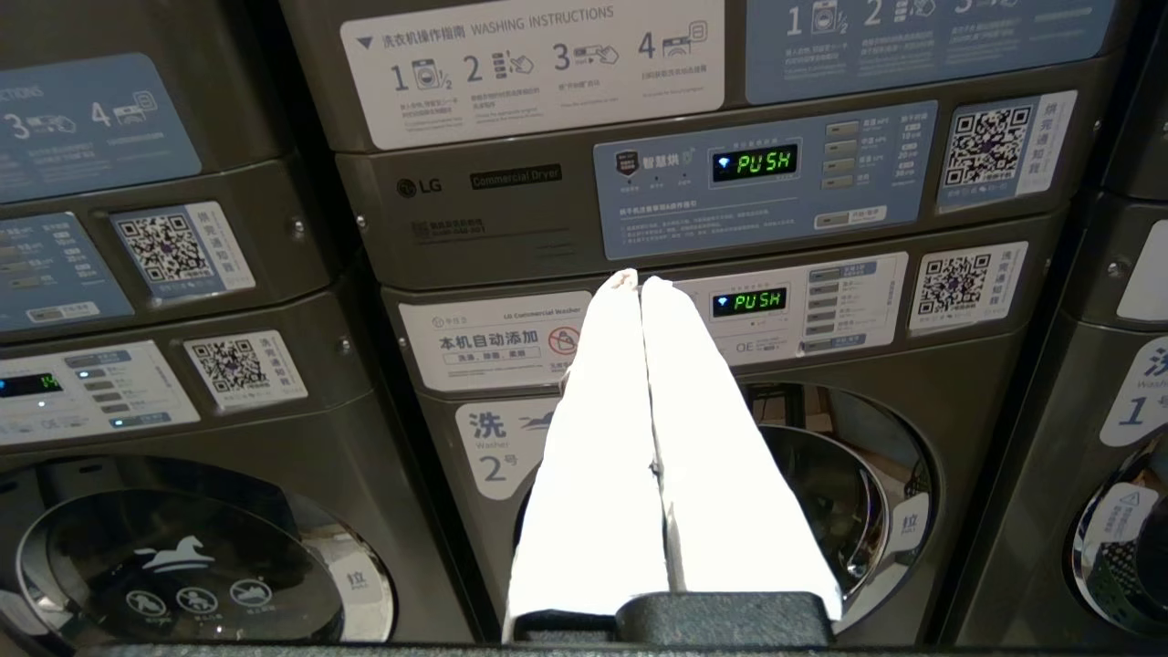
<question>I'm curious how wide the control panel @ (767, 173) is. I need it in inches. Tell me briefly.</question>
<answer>From the image, the width of the control panel @ (767, 173) is estimated at 4.0 inches.</answer>
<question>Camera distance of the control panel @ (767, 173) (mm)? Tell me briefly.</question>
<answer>From the lens, the control panel @ (767, 173) is about 499 millimeters away.</answer>
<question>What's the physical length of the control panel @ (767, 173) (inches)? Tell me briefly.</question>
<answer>Based on the photo, the length of the control panel @ (767, 173) is estimated at 10.9 inches.</answer>
